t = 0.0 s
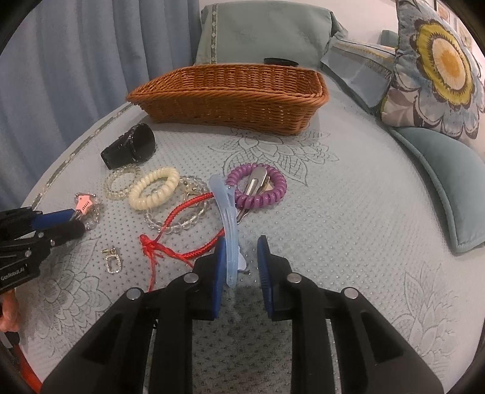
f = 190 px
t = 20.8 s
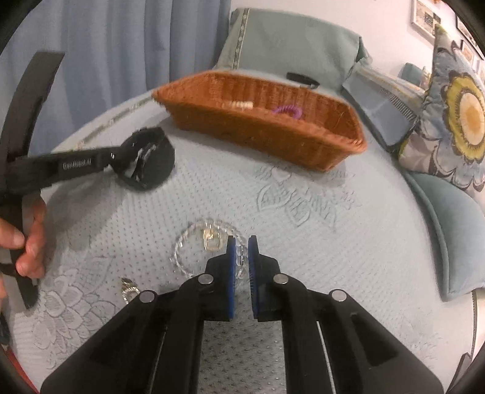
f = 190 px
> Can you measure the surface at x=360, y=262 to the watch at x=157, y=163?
About 8.6 inches.
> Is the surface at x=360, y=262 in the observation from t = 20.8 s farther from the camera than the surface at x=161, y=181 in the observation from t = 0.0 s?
No.
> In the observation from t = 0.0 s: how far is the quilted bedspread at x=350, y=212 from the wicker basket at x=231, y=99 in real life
About 6.6 inches.
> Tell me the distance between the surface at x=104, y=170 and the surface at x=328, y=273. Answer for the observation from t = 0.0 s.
About 10.8 inches.
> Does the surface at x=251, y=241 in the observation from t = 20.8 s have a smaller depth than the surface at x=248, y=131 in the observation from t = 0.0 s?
Yes.
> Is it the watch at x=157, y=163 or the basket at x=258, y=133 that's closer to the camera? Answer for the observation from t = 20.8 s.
The watch.
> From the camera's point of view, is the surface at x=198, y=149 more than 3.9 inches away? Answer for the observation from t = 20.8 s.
Yes.
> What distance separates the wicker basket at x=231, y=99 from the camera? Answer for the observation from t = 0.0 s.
About 7.4 inches.
